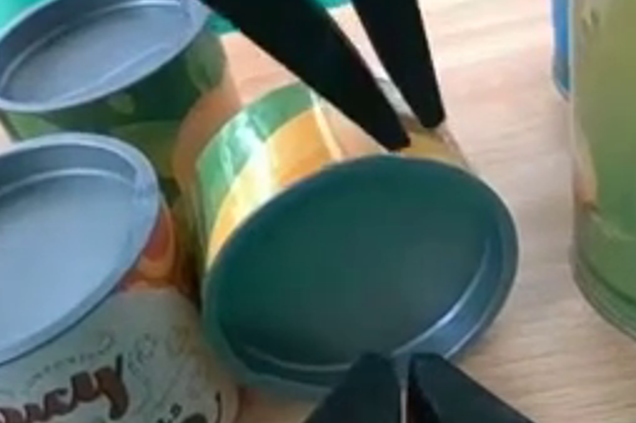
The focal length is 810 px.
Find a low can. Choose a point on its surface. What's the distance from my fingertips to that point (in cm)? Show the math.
Where the fingertips would meet: at (402, 387), depth ≈ 11.0 cm
Low can: at (356, 236), depth ≈ 16.0 cm
Forward = object depth - fingertip depth = 16.0 - 11.0 = 5.0 cm
Right of the fingertips ≈ -0.4 cm
Down from the fingertips ≈ -2.1 cm
Straight-line distance = √(forward² + right² + down²) = √(5.0² + (-0.4)² + (-2.1)²) = 5.4 cm
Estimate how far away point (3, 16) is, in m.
0.477
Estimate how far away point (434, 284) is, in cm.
17.3
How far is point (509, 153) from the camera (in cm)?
22.9
